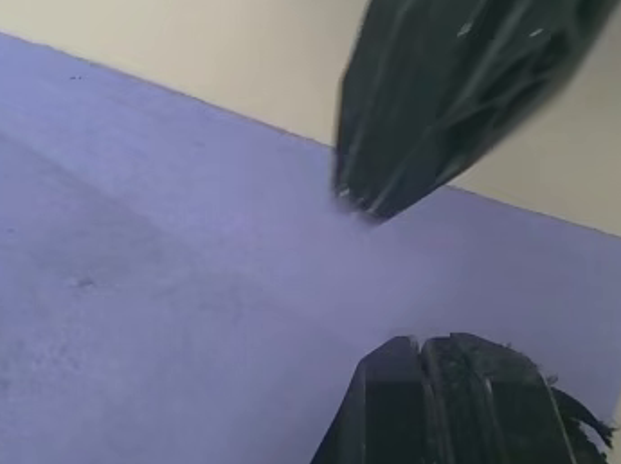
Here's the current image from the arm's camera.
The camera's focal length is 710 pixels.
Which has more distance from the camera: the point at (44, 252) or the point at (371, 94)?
point at (44, 252)

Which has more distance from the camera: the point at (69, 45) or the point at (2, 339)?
point at (69, 45)

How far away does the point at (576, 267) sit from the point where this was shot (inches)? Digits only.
4.1

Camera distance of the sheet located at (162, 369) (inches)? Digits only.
4.3

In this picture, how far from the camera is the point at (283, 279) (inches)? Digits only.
4.5

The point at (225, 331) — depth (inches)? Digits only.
4.3

